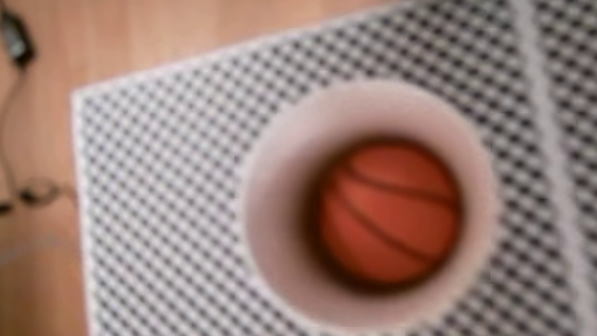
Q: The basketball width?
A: approximately 69 mm
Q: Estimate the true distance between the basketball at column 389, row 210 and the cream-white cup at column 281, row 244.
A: approximately 48 mm
